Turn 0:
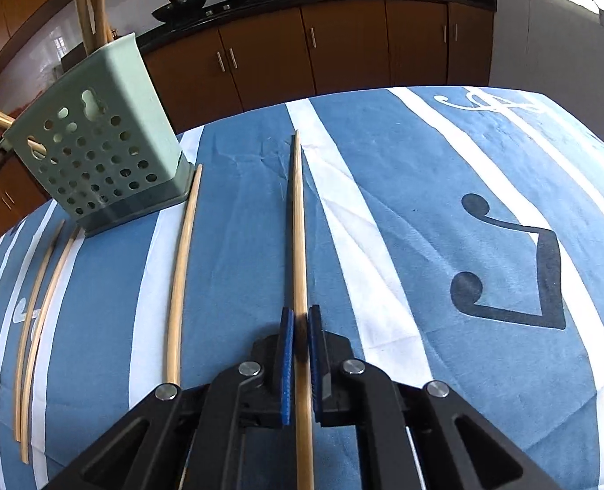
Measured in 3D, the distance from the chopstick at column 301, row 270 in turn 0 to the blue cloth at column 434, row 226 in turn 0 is 3 inches.
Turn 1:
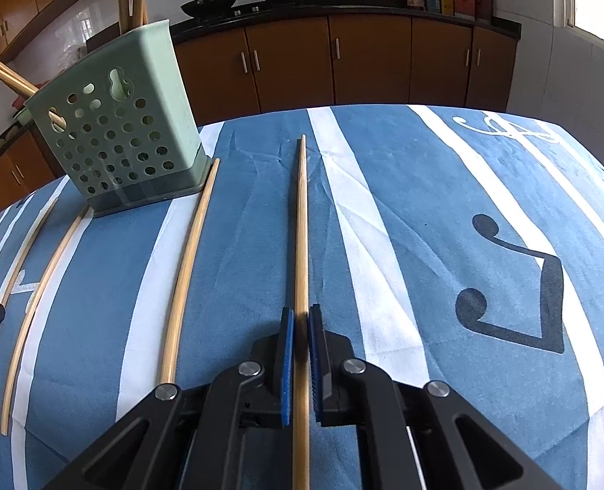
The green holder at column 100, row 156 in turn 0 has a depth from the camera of 6 inches.
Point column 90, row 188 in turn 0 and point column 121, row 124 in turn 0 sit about 3 inches from each other.
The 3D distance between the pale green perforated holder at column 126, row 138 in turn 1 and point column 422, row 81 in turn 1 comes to 57 inches.
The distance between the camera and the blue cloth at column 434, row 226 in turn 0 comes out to 6 inches.
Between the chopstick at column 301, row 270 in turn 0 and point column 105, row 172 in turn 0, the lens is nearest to the chopstick at column 301, row 270 in turn 0.
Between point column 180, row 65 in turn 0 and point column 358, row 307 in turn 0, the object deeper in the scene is point column 180, row 65 in turn 0.
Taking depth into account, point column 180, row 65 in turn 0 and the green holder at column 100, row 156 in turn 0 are 45 inches apart.
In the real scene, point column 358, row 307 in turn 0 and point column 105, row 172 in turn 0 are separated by 8 inches, point to point.
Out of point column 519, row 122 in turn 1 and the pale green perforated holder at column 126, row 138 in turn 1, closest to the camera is the pale green perforated holder at column 126, row 138 in turn 1.
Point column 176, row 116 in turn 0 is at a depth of 44 inches.
